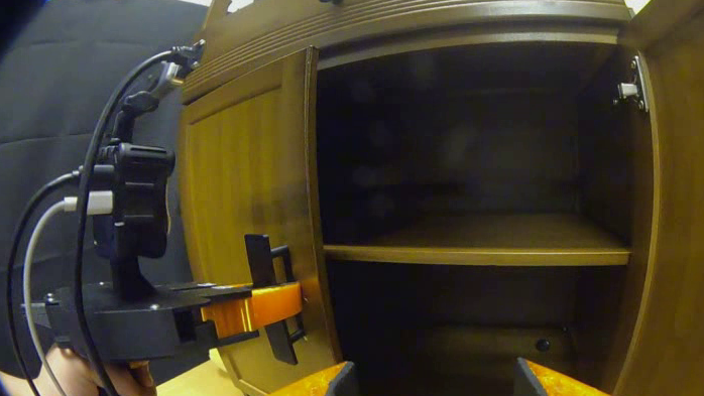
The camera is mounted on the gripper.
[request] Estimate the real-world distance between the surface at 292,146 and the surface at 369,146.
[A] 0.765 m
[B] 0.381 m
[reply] B
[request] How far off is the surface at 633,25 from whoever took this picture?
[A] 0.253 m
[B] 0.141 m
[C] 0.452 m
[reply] B
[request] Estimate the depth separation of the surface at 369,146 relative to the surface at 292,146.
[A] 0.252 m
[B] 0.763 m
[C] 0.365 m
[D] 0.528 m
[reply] C
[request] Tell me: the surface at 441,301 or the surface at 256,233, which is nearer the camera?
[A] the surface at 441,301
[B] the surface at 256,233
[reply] B
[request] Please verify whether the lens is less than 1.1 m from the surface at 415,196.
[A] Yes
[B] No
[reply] A
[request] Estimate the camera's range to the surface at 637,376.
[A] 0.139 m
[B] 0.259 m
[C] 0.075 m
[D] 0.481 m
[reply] A
